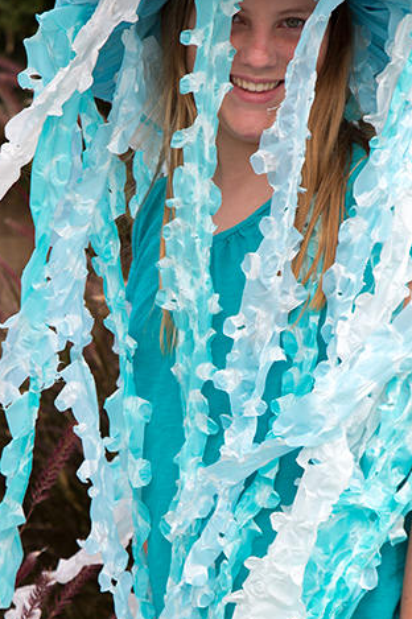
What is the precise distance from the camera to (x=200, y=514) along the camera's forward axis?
1.41 meters

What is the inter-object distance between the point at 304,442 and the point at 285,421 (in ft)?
0.10

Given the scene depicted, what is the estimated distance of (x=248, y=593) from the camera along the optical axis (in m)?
1.32

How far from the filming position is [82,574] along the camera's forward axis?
5.75 feet

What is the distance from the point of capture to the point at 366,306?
1374 millimetres

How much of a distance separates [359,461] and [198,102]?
1.34 feet

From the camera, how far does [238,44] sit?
151 centimetres

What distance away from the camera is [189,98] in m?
1.58

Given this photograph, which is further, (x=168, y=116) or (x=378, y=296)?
(x=168, y=116)

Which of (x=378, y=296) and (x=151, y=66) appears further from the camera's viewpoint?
(x=151, y=66)

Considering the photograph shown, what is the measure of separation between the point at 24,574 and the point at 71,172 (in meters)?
0.57

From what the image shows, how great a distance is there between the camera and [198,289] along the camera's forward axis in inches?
57.7

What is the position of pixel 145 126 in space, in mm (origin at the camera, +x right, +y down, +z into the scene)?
(-72, -220, 1663)

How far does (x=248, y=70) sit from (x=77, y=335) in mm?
350

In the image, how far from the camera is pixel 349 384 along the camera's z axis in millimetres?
1333

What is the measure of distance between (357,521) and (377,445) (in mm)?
79

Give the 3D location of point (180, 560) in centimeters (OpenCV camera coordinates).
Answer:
(-3, 26, 143)

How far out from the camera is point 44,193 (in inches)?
61.8

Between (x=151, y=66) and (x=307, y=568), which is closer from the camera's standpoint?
(x=307, y=568)

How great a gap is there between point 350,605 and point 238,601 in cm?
11

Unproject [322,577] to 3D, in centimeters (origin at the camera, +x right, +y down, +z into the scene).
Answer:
(12, 26, 134)
